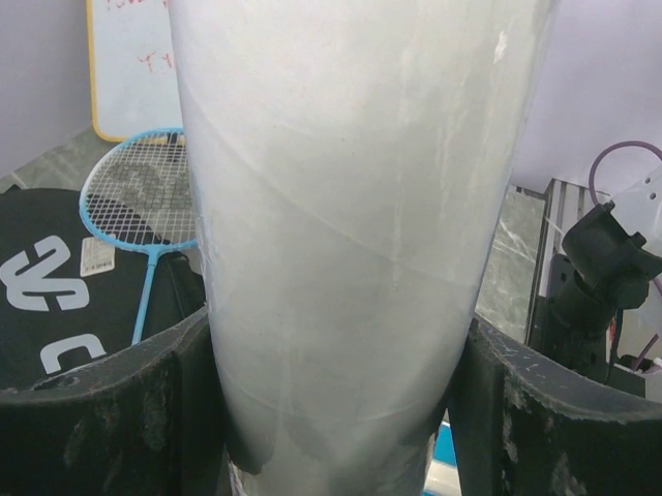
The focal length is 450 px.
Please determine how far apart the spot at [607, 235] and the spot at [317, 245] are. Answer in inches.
16.9

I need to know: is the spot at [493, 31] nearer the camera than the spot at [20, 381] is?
yes

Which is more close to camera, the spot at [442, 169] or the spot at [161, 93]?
spot at [442, 169]

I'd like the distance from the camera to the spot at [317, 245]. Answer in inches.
2.7

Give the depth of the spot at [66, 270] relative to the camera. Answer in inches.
19.5

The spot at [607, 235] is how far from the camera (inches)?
15.9

